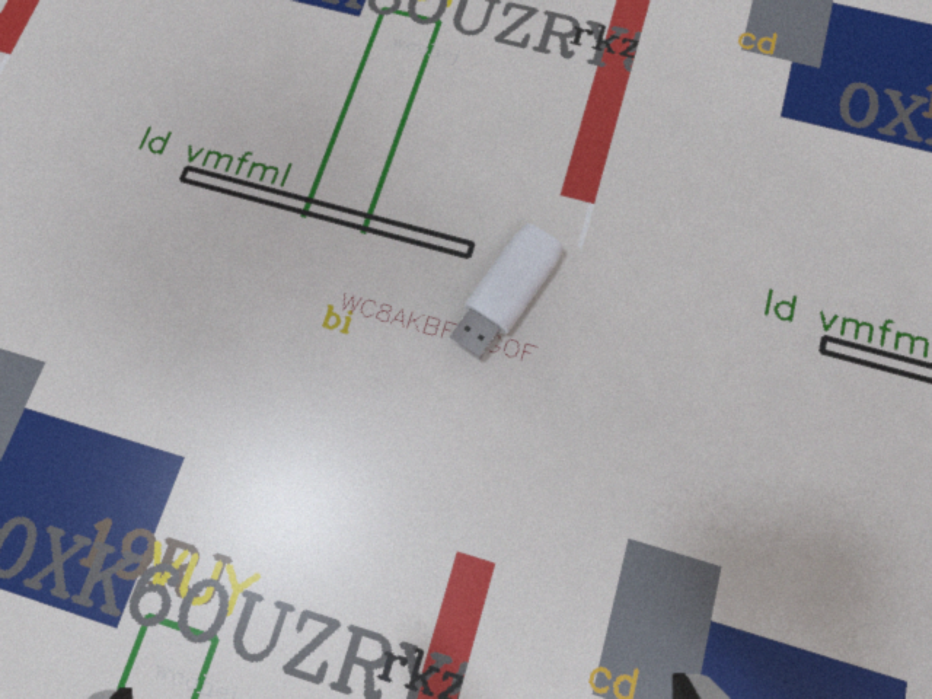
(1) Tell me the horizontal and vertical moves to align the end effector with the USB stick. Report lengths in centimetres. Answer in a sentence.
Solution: In the plane at right angles to the fingers, the tool must move to align with the USB stick by 2.3 cm to the right and 5.8 cm up.
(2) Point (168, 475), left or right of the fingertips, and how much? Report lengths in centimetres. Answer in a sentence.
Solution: The left/right displacement of point (168, 475) relative to the tool tip is 8.5 cm to the left.
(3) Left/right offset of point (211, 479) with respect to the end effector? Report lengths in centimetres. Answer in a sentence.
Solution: The TCP must translate sideways to align with point (211, 479), by 7.0 cm to the left.
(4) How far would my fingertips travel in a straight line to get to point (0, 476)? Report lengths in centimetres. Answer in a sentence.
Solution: Distance from the claw tips to point (0, 476) is estimated at 18.3 cm.
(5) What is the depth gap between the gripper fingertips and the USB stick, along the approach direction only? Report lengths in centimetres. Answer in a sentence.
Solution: Along where the gripper points, the separation between its tips and the USB stick is 12.7 cm.
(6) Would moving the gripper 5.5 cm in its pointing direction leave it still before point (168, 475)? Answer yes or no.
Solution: yes
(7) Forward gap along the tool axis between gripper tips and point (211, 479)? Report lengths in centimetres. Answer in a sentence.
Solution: Depth-wise, along the approach, point (211, 479) lies in front of the fingers by 11.8 cm.
